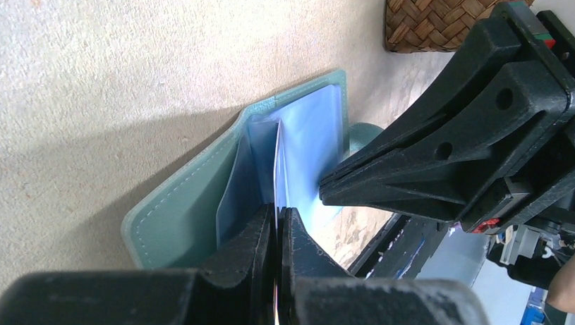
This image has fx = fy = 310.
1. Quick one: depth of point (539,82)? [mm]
Point (539,82) sits about 101 mm away.
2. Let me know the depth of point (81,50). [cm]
The camera is 9.9 cm from point (81,50).
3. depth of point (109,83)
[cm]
Roughly 10.6 cm.
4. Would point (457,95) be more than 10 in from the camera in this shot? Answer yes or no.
No
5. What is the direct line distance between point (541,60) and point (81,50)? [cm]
About 15.8 cm.
